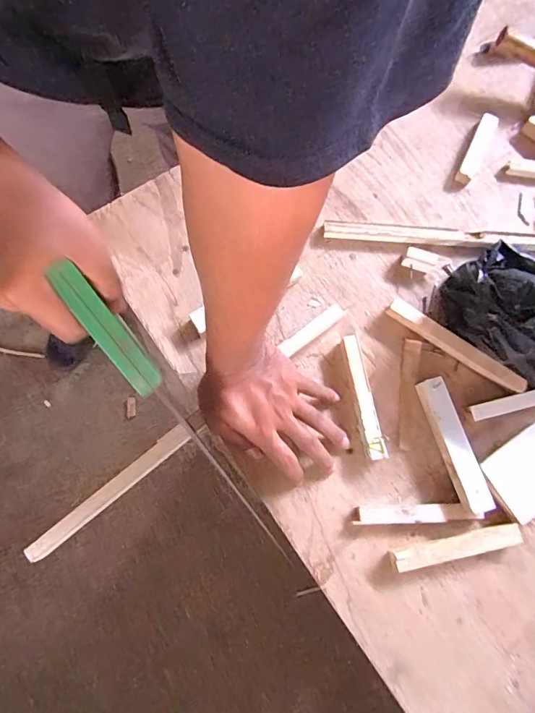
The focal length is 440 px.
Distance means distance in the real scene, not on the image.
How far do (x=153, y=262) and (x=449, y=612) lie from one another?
513mm

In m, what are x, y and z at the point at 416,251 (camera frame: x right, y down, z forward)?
(0.182, -0.129, 0.539)

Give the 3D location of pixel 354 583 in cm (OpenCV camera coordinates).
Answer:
(9.2, 23.9, 46.3)

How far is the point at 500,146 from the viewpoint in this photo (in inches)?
23.29

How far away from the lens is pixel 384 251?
0.558 meters

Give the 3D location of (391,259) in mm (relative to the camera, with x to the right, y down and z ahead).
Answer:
(157, -123, 556)

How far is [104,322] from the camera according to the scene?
0.330 m

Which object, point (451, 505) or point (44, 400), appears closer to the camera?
point (451, 505)

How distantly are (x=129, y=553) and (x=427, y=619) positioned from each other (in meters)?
0.871

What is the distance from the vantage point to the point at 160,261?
540 mm

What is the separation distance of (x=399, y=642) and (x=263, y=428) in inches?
10.25

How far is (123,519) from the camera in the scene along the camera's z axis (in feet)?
3.745

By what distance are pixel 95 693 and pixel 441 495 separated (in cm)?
100.9

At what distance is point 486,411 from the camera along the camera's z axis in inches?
19.53

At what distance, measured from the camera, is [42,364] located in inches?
46.61

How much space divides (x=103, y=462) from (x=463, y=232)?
993mm

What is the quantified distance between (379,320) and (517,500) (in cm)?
24.8

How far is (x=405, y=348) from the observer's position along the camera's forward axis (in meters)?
0.529

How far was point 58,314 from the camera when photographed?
31.3cm

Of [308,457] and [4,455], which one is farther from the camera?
[4,455]

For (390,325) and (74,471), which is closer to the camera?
(390,325)
